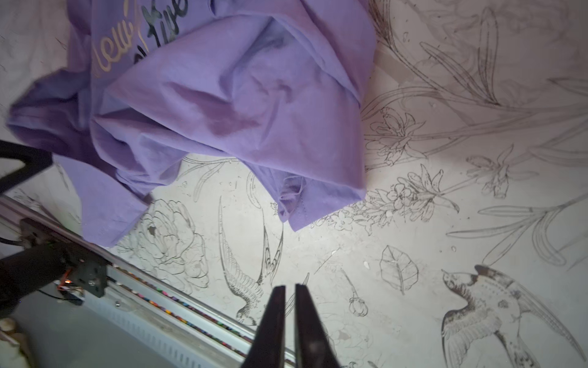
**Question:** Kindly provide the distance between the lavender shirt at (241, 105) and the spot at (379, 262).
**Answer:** About 19 cm

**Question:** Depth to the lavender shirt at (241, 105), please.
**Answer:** About 18 cm

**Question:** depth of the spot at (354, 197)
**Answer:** About 18 cm

